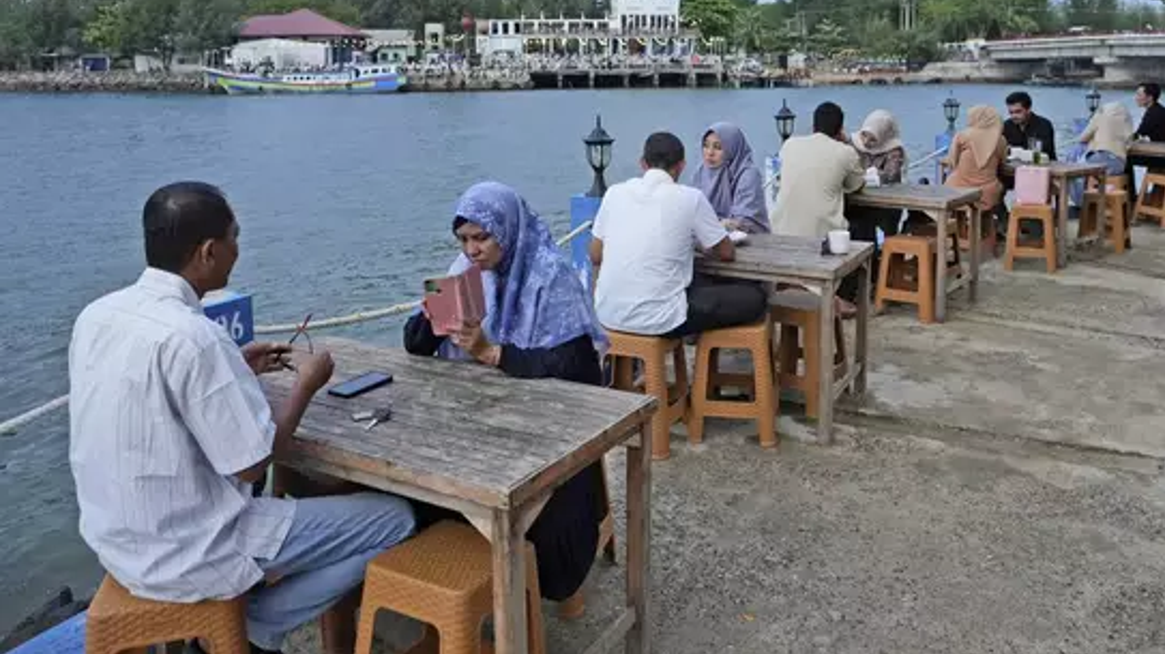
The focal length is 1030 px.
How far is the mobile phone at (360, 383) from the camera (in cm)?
222.5
